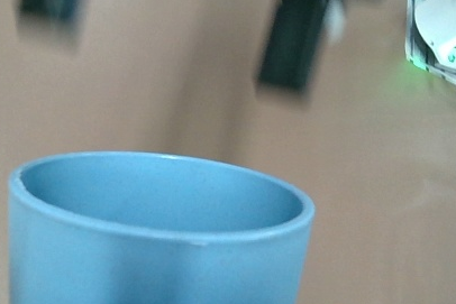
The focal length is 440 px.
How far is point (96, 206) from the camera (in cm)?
14.3
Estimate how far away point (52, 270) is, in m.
0.094
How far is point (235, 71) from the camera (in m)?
0.683
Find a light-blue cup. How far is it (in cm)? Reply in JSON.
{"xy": [156, 263], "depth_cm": 8.8}
